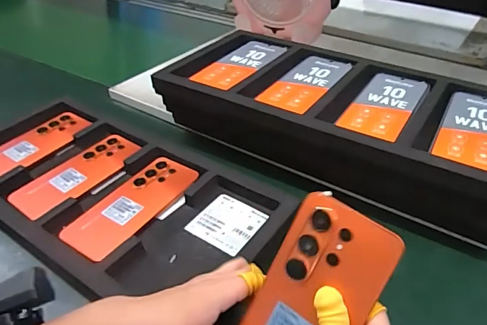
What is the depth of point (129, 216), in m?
0.495
